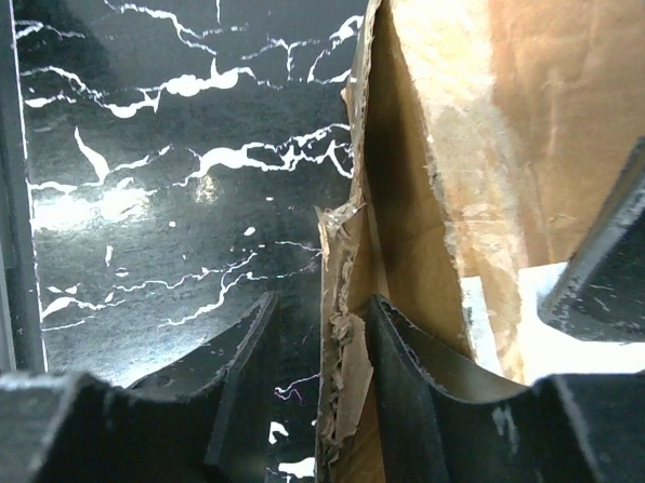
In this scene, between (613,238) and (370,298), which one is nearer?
(613,238)

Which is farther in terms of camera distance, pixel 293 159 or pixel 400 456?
pixel 293 159

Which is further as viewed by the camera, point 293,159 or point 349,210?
point 293,159

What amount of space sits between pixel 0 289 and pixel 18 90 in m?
0.078

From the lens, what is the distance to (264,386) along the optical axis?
11.1 cm

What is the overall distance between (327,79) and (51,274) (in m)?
0.134

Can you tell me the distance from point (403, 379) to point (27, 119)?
173 mm

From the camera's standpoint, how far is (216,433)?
66 millimetres

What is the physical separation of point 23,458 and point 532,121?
0.119m

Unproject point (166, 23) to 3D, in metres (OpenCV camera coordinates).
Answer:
(-0.064, -0.090, 0.175)

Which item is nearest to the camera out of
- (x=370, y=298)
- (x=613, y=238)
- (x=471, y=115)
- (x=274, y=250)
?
(x=613, y=238)

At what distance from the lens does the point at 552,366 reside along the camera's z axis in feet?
0.327

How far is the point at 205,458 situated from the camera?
2.41 inches

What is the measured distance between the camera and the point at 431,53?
10.8 cm

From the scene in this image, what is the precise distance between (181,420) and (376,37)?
0.363 ft

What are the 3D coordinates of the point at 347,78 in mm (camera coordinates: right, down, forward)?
(11, -69, 180)

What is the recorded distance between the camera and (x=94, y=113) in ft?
0.554

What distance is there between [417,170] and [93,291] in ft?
0.421

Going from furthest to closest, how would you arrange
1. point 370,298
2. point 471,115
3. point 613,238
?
1. point 370,298
2. point 471,115
3. point 613,238

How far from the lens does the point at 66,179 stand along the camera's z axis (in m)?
0.165

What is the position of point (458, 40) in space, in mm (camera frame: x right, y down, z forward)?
(35, -52, 109)

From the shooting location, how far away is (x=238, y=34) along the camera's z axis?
0.583ft

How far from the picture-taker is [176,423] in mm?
49
